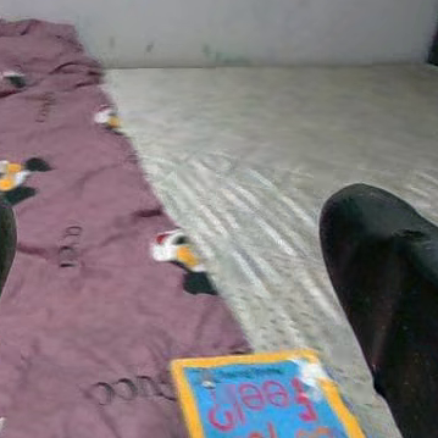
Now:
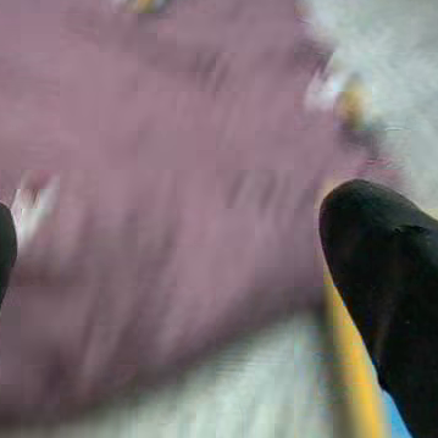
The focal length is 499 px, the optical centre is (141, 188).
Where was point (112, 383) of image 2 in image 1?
out of view
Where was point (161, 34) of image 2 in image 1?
[23, 229]
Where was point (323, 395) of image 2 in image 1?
out of view
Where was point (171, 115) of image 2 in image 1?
[46, 317]
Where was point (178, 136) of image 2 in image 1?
[55, 338]
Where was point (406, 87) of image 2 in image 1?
[224, 221]
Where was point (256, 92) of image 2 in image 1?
[110, 271]
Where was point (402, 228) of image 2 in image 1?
on the gripper
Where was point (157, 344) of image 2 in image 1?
out of view
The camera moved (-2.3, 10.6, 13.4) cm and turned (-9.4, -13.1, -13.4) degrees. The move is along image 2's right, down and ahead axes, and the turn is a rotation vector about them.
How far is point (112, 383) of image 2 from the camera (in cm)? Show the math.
In image 1: out of view, so can't triangulate
Estimated depth ~ 21.0 cm
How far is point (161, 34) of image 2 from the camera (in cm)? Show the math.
In image 1: (23, 229)
Lens distortion: small
With the camera's turn undone = (23, 229) rotated by (9.4, 13.1, 13.4) degrees = (142, 133)
Parallax in y = 133 - 34 = 99 px
Pixels from centre = 133 - 188 = -55 px
Depth = (focal length * move down - pixels from centre * move ahead) / parallax = (499 * 10.6 - (-55) * 13.4) / 99 = (5289.4 - (-737)) / 99 = 6026.4 / 99 = 60.9 cm
